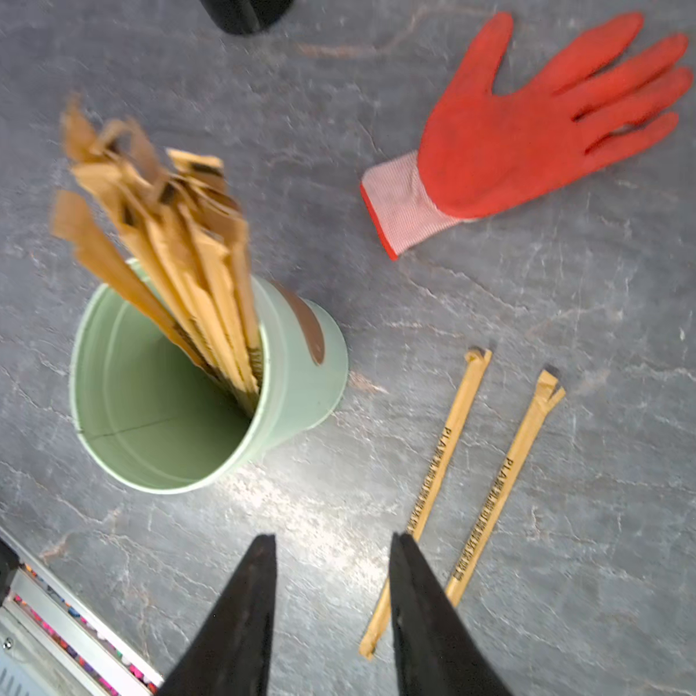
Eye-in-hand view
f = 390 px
Q1. In the picture from the camera on the wrist, what's the up/down difference between the glove and the gripper's direction line?
1. down by 7.6 cm
2. up by 7.6 cm
A1. 2.

Q2. What side-to-side motion aligns the claw with the glove?
1. left by 12.6 cm
2. right by 12.6 cm
A2. 2.

Q3. please estimate depth for the glove
1. 28.3 cm
2. 58.9 cm
A3. 1.

